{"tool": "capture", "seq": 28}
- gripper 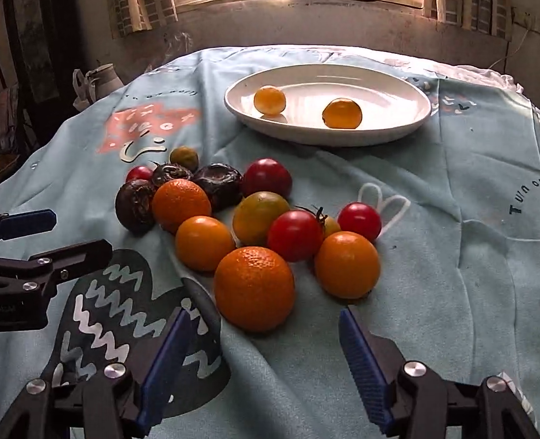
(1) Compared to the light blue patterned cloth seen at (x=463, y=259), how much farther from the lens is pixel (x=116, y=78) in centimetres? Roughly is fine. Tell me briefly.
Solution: Around 77 centimeters deeper.
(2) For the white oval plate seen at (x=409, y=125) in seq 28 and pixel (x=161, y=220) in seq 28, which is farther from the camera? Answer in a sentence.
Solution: The white oval plate seen at (x=409, y=125) in seq 28 is further away.
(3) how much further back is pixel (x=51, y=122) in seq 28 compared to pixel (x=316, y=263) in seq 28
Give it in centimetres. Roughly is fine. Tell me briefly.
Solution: Close to 121 centimeters.
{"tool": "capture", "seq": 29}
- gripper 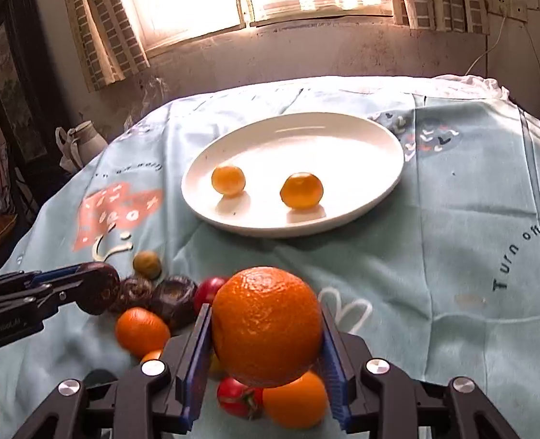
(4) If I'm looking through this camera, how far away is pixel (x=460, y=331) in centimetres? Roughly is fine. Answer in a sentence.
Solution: That's 17 centimeters.
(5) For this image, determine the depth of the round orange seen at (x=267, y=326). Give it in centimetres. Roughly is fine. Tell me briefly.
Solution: Somewhere near 9 centimeters.
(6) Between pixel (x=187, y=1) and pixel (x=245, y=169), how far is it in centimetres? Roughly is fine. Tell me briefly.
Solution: Around 105 centimeters, point to point.
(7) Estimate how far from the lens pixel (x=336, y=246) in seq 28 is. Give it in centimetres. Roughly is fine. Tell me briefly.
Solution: Somewhere near 16 centimeters.
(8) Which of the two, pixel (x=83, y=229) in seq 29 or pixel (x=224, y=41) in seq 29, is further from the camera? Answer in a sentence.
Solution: Pixel (x=224, y=41) in seq 29 is further.
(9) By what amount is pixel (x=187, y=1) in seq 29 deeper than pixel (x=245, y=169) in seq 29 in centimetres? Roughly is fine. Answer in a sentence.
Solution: I'd say 56 centimeters.
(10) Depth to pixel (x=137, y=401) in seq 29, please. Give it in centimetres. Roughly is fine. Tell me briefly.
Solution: Close to 6 centimeters.
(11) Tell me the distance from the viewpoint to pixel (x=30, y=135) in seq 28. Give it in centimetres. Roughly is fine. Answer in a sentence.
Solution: The camera is 150 centimeters from pixel (x=30, y=135) in seq 28.
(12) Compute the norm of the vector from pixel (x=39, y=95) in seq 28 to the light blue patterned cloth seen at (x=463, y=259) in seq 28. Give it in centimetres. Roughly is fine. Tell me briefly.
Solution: approx 204 centimeters
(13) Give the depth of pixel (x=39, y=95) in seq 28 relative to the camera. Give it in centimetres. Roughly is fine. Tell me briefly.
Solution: Depth: 127 centimeters.
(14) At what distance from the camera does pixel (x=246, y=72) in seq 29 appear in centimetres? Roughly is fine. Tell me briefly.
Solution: Roughly 110 centimeters from the viewpoint.
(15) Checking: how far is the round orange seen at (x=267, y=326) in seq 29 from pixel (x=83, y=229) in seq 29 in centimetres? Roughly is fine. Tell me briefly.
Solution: Approximately 37 centimeters.
